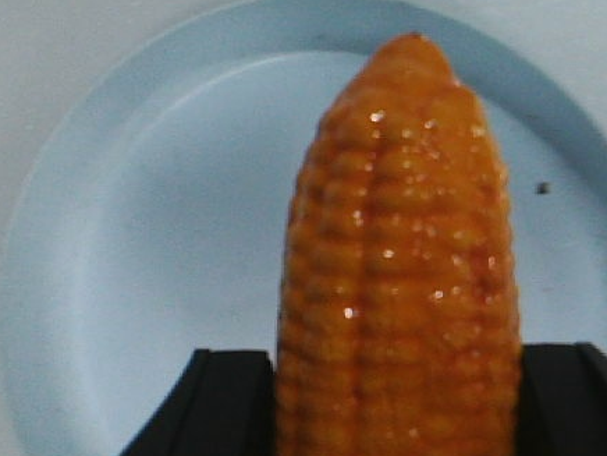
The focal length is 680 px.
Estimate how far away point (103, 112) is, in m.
0.20
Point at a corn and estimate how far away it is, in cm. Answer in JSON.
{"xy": [397, 377], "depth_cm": 9.4}
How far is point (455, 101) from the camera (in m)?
0.10
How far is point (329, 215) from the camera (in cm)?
10.1
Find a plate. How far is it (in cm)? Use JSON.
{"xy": [144, 257], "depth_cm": 20.4}
